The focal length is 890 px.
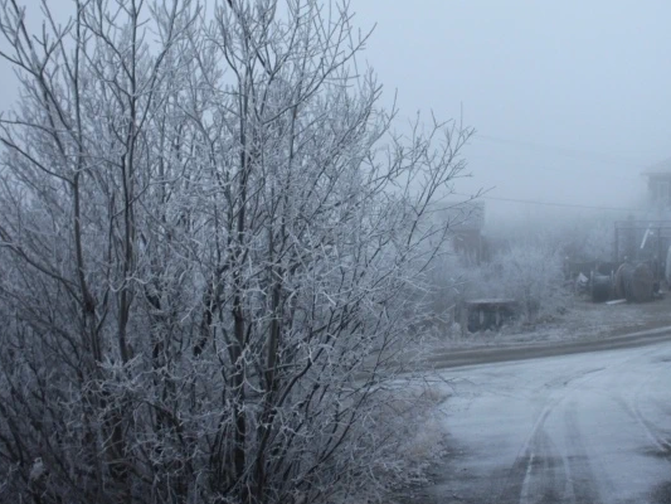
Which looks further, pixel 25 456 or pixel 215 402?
pixel 25 456

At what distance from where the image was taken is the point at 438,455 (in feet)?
34.3

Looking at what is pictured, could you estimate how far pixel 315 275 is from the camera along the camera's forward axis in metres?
6.36

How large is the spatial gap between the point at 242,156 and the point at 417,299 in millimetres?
2389

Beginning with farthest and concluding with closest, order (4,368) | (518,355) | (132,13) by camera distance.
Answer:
1. (518,355)
2. (4,368)
3. (132,13)

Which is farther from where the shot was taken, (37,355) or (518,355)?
(518,355)

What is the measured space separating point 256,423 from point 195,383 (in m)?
0.63

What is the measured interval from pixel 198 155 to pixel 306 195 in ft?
2.99

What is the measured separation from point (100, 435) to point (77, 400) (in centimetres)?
38

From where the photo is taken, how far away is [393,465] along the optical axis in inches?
278

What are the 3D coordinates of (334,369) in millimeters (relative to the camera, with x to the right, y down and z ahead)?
(-7, 903, 6857)

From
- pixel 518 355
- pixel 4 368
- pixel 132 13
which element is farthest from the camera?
pixel 518 355

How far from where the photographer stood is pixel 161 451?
6.57m

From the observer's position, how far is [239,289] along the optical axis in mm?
6207

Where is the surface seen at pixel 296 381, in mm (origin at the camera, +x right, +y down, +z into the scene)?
(-293, 981, 6822)

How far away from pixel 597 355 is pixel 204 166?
763 inches

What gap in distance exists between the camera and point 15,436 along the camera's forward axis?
7769mm

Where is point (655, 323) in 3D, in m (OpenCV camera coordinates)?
(11.63, 2.59, 31.61)

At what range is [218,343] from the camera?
662 cm

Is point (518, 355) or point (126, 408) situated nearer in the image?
point (126, 408)

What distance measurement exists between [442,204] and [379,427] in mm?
2025

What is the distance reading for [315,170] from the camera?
674 cm

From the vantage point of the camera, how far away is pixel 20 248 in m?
7.02
